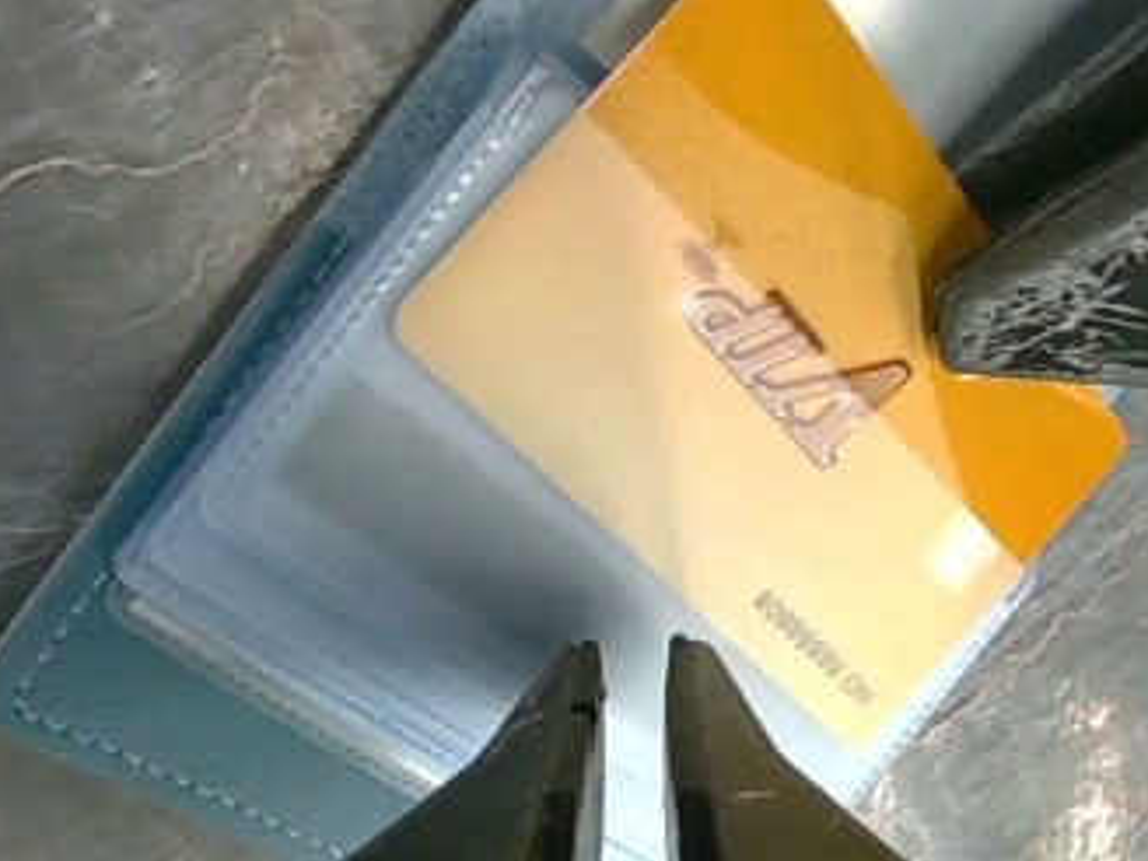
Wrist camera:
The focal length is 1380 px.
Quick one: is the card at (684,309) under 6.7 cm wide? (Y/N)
Y
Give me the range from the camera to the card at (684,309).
14.3 cm
